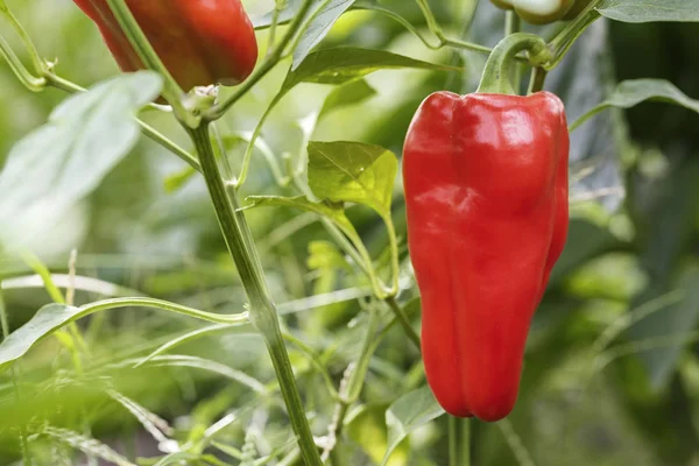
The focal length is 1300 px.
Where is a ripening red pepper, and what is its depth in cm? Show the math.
Pixel: (484, 237)
Opposite edges: (470, 415), (515, 51)
Span in pixels = sqrt((515 - 470)^2 + (415 - 51)^2) = 367 px
Actual span: about 15.1 cm
Distance = focal length * actual span / span in pixels = 1300 * 15.1 / 367 = 53.5 cm
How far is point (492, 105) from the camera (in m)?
0.527
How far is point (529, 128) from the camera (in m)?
0.521
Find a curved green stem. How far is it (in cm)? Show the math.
Pixel: (506, 59)
Opposite edges: (477, 91), (538, 36)
Span in pixels = sqrt((538 - 477)^2 + (91 - 36)^2) = 82 px
Actual span: about 3.4 cm
Distance = focal length * actual span / span in pixels = 1300 * 3.4 / 82 = 53.9 cm
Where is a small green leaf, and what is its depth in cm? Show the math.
Pixel: (353, 174)
Opposite edges: (309, 161), (393, 185)
Span in pixels = sqrt((393 - 309)^2 + (185 - 161)^2) = 87 px
Actual span: about 3.6 cm
Distance = focal length * actual span / span in pixels = 1300 * 3.6 / 87 = 53.8 cm
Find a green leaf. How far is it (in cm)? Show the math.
Pixel: (348, 65)
Opposite edges: (289, 72), (446, 66)
Span in pixels = sqrt((446 - 289)^2 + (72 - 66)^2) = 157 px
Actual span: about 6.5 cm
Distance = focal length * actual span / span in pixels = 1300 * 6.5 / 157 = 53.8 cm
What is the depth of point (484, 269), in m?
0.537
